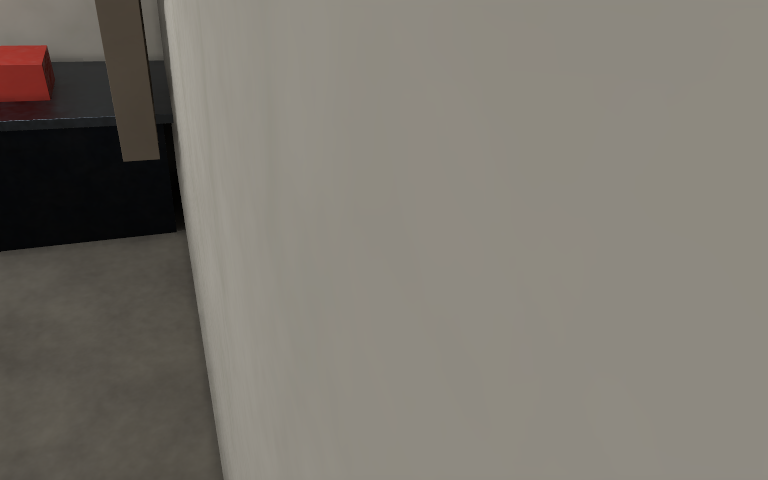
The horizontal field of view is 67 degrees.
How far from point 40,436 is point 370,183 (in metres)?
2.524

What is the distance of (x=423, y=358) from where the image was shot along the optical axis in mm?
145

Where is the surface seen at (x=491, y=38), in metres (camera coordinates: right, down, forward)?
(0.018, -0.035, 0.099)

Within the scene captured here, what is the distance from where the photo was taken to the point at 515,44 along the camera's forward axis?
3.64 inches

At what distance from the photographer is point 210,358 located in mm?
1853

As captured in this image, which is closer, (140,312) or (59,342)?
(59,342)

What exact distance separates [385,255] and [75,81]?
133.48 inches

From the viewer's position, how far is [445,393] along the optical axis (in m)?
0.135

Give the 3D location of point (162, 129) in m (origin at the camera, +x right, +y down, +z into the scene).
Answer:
(-1.124, -0.561, 2.919)

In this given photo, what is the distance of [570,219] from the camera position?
85 millimetres

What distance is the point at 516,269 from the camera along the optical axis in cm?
10.0

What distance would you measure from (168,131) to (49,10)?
898mm

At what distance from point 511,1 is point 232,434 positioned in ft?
3.735

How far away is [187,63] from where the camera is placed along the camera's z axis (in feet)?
3.335

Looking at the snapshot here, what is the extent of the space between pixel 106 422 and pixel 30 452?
0.867 feet

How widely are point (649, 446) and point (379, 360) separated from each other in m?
0.111

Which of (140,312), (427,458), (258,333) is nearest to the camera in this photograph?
(427,458)

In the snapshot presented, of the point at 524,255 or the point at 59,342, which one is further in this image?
the point at 59,342

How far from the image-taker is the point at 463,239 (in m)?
0.117

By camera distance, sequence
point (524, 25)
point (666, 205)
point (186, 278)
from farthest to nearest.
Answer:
point (186, 278)
point (524, 25)
point (666, 205)

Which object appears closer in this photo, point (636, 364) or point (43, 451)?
point (636, 364)

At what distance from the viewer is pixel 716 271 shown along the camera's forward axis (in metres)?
0.063

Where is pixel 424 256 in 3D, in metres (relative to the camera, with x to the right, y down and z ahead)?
(0.010, 0.004, 0.137)
